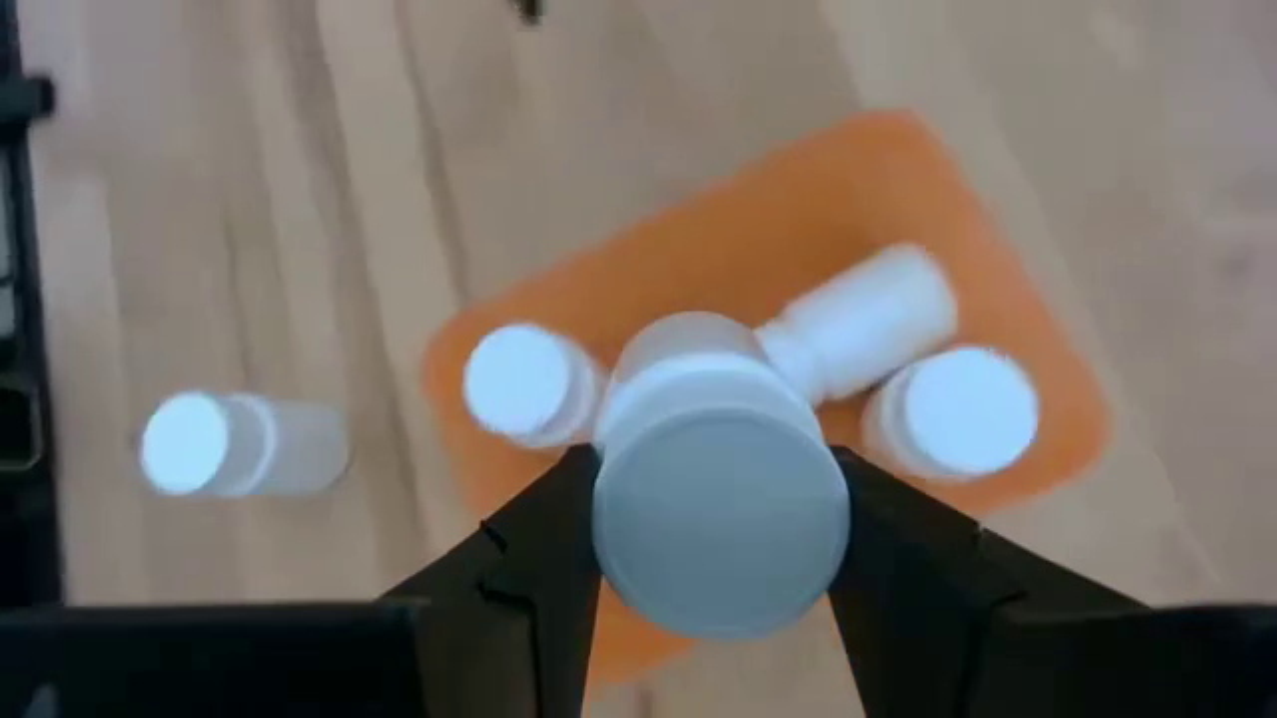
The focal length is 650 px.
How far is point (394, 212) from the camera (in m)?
0.309
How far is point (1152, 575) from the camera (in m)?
0.228
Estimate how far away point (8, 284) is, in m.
0.342
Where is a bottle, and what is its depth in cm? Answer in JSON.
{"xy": [950, 411], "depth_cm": 17.9}
